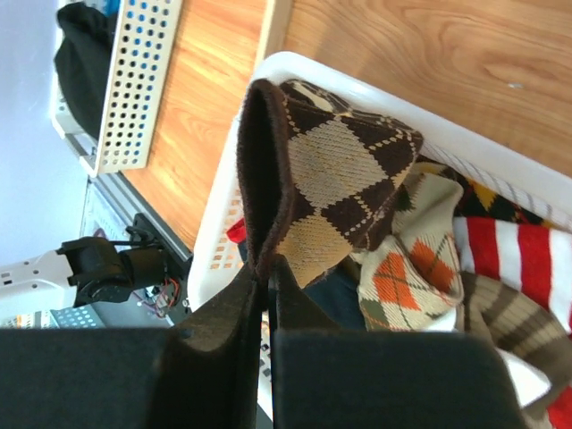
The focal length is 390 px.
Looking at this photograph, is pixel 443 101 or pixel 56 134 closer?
pixel 443 101

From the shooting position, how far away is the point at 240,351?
0.062 metres

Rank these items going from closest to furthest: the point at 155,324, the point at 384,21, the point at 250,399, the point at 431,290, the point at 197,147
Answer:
the point at 250,399 → the point at 431,290 → the point at 384,21 → the point at 197,147 → the point at 155,324

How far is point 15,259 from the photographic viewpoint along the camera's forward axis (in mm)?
783

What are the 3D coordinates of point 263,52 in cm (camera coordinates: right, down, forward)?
(-2.4, -16.8, 39.6)

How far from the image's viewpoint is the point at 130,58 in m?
0.504

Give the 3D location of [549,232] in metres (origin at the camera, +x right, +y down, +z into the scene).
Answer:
(0.164, 0.011, 0.238)

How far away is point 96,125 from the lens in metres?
0.575

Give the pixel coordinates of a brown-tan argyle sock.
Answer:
(321, 174)

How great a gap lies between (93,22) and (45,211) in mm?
414

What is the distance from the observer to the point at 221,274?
0.387 m

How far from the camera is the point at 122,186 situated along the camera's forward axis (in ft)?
2.262

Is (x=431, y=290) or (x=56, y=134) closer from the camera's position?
(x=431, y=290)

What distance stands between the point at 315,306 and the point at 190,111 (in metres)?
0.486

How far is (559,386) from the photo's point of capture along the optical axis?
0.816 feet

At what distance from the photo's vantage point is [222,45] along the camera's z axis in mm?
471

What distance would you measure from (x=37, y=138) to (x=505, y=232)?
744 millimetres

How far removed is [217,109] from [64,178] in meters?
0.447
